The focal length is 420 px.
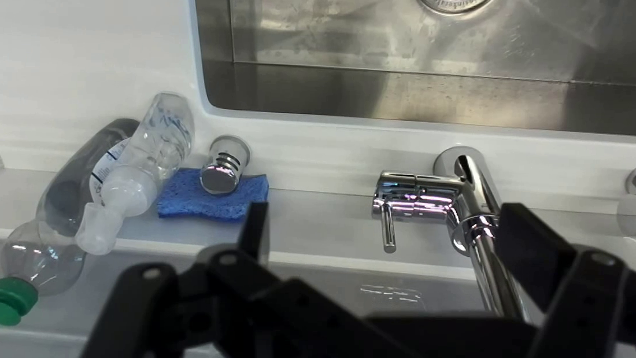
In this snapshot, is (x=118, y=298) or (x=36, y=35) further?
(x=36, y=35)

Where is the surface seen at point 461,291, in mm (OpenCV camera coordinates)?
(135, 106, 411)

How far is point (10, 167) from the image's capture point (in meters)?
0.509

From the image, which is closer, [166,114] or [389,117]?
[166,114]

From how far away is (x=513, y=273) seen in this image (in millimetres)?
151

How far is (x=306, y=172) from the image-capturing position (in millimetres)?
483

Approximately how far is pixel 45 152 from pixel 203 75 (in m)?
0.224

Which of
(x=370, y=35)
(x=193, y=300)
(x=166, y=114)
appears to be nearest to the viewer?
(x=193, y=300)

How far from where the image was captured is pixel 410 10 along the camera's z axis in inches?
21.45

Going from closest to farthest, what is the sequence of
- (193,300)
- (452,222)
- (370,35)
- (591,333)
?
(591,333) → (193,300) → (452,222) → (370,35)

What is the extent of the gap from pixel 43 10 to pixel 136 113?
0.126 m

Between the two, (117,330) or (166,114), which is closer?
(117,330)

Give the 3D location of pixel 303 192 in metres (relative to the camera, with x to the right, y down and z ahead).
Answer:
(-0.017, 0.015, 0.497)

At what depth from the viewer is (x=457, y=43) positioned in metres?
0.566

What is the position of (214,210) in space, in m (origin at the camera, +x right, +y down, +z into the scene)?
(-0.106, 0.032, 0.432)

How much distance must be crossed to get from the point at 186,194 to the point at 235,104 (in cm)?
11.5

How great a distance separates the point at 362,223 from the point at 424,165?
0.092 metres

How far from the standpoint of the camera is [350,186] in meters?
0.490

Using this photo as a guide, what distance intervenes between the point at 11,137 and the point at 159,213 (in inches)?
8.60

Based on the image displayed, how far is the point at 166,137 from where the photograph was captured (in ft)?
1.357

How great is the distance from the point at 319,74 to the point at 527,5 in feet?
0.893

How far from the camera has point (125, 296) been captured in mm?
97

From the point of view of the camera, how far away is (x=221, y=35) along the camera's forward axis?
0.534m
